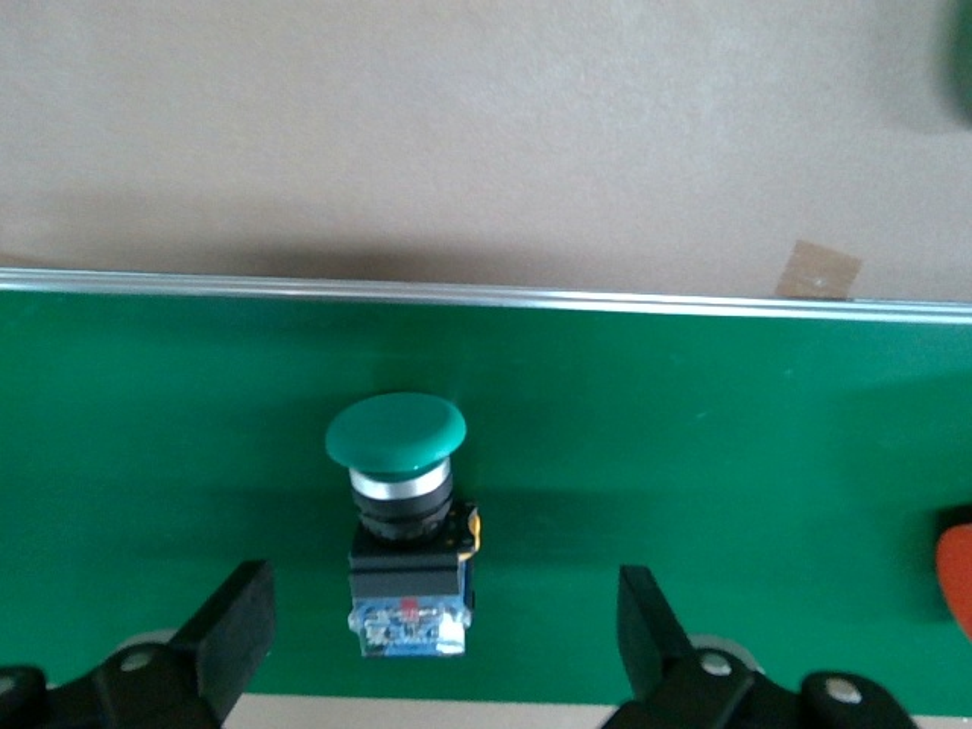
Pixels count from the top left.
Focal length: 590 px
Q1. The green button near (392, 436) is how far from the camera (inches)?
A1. About 6.5 inches.

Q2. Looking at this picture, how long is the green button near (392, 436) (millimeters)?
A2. About 39 millimeters.

